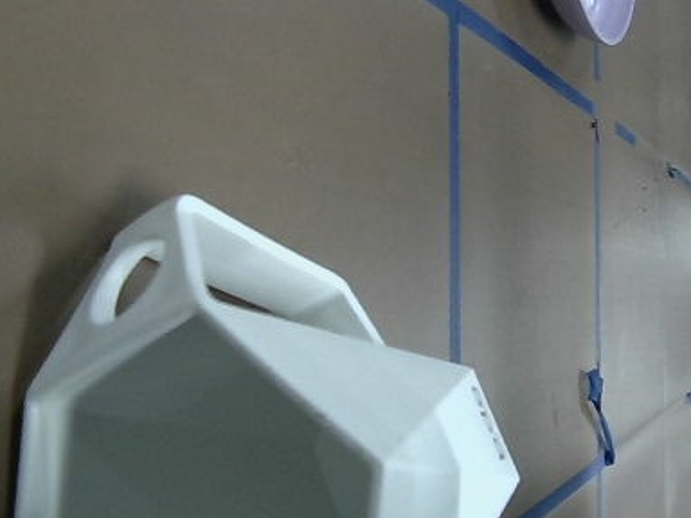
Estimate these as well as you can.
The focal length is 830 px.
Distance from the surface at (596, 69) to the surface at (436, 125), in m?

Estimated: 0.270 meters.

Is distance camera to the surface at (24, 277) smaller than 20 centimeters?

Yes

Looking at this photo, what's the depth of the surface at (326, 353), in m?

The surface at (326, 353) sits about 0.164 meters away.

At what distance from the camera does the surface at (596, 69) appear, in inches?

Estimated at 21.8 inches.

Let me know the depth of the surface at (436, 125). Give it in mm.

About 333 millimeters.

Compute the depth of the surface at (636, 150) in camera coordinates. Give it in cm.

Looks like 66.3 centimeters.

